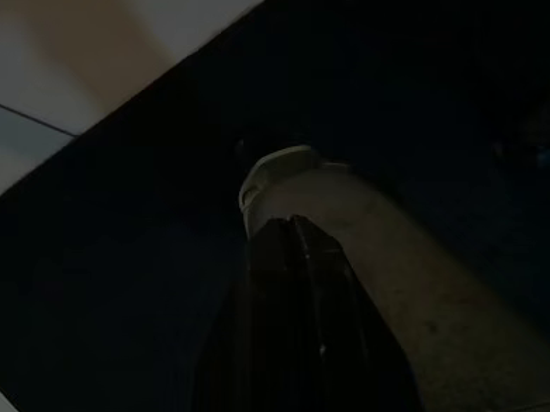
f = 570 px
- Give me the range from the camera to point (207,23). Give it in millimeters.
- Somewhere near 585 millimeters.
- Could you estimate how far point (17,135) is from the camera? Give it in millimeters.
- It's roughly 596 millimeters from the lens.
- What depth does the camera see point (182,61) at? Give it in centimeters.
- The camera is 59.8 centimeters from point (182,61).
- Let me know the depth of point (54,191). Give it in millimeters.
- Approximately 618 millimeters.
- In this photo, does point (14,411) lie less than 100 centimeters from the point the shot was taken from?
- Yes
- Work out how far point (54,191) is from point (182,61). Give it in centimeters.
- Around 20.4 centimeters, point to point.
